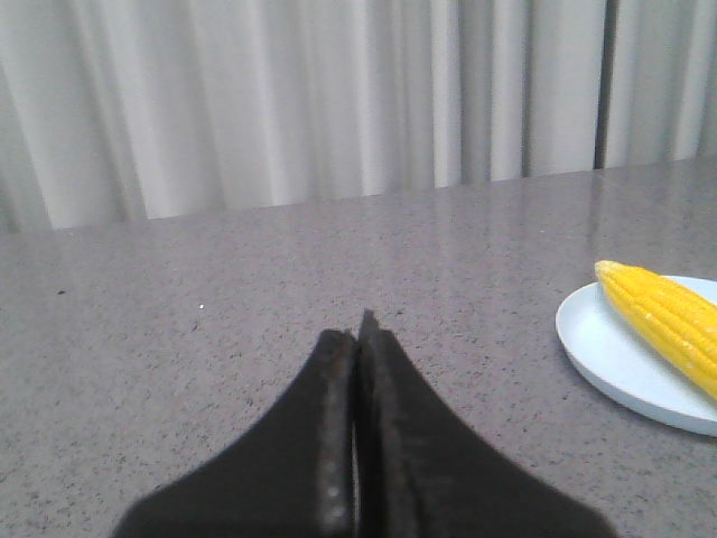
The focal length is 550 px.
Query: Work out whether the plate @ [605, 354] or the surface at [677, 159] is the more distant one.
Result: the surface at [677, 159]
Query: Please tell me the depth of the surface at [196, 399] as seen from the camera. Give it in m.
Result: 0.398 meters
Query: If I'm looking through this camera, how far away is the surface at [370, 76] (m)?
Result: 0.727 meters
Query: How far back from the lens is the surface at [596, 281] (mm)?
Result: 508 millimeters
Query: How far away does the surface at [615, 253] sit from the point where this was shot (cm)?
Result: 55.7 centimeters
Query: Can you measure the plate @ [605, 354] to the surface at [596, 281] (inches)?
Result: 4.8 inches
